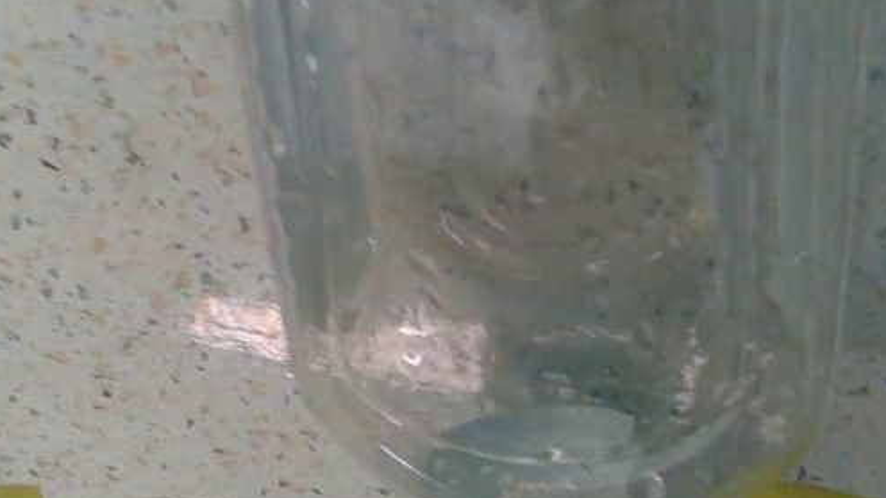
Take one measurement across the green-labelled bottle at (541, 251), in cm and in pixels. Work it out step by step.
Physical span ≈ 9.6 cm
Endpoints: (272, 251), (844, 251)
Span in pixels = 844 - 272 = 572 px
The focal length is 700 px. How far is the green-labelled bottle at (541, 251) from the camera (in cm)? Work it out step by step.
Depth = focal length × physical span / span in pixels = 700 × 9.6 / 572 = 11.7 cm
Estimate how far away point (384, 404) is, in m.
0.140
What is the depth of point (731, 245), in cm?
11.0
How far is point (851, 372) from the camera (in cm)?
11.2
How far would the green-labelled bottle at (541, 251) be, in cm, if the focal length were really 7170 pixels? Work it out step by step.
Depth = focal length × physical span / span in pixels = 7170 × 9.6 / 572 = 120.3 cm
